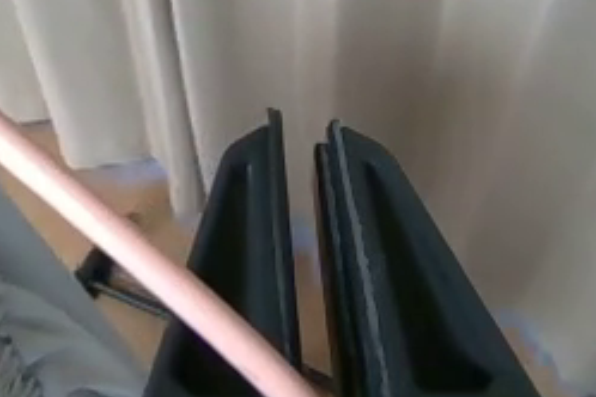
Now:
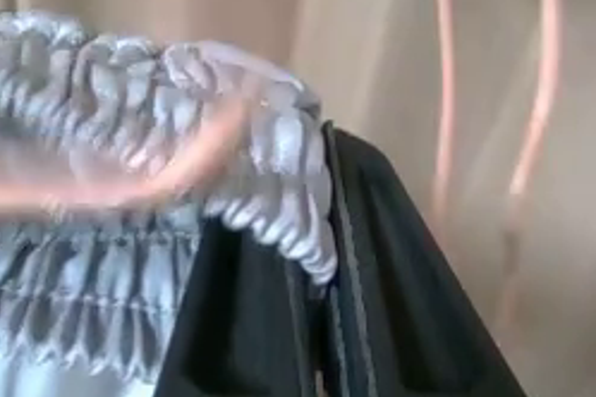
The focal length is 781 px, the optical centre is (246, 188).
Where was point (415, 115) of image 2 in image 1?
out of view
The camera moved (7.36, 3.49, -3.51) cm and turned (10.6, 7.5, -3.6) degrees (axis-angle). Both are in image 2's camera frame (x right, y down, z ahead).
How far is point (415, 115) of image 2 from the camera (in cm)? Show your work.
Match in image 1: out of view, so can't triangulate
Depth ≈ 68.6 cm
